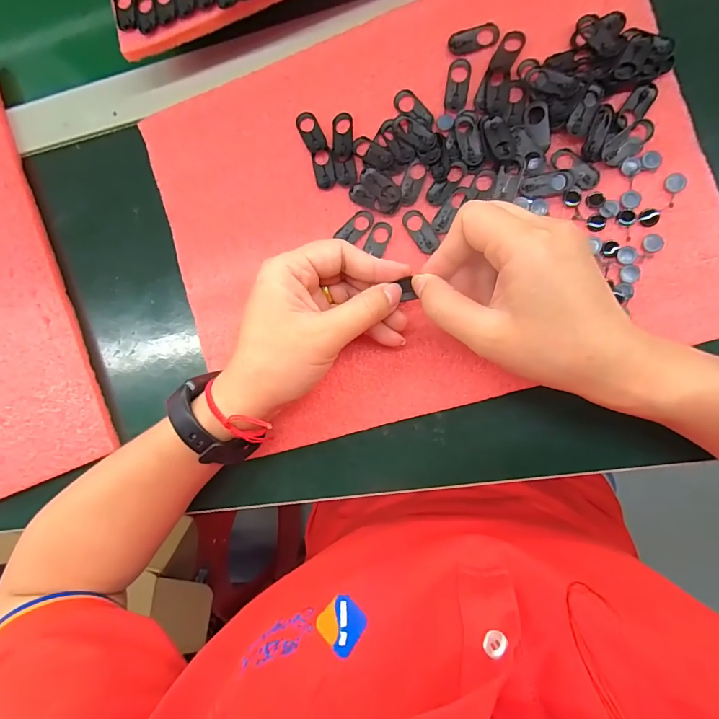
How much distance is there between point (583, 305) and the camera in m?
0.183

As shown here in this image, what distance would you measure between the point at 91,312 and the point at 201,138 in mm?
160

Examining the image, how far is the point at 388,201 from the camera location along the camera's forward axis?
0.265 meters

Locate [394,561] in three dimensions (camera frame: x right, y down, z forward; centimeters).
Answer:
(2.1, 12.2, 24.6)

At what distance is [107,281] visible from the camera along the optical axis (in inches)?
12.35

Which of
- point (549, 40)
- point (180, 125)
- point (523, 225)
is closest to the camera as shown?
point (523, 225)

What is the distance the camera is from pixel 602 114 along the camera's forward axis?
24.4cm

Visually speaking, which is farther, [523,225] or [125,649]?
[125,649]

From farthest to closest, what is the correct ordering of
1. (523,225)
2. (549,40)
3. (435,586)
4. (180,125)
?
(180,125) > (549,40) > (435,586) > (523,225)

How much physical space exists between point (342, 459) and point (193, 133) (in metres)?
0.258

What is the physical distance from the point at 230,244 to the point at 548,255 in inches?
8.32

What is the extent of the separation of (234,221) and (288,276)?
4.08 inches

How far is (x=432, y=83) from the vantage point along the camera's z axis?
265 millimetres

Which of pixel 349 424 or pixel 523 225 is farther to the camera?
pixel 349 424

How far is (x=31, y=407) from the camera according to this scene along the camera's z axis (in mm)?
313

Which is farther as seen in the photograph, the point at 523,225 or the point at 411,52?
the point at 411,52

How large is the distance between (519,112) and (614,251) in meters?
0.106

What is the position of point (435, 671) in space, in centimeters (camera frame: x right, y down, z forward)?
(3.5, 14.3, 18.7)

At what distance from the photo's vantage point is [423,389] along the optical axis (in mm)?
266

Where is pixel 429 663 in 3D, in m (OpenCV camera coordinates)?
(0.032, 0.142, 0.190)

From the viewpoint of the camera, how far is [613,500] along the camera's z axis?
43.6 cm

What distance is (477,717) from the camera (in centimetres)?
15.5

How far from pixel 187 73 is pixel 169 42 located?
0.103 feet
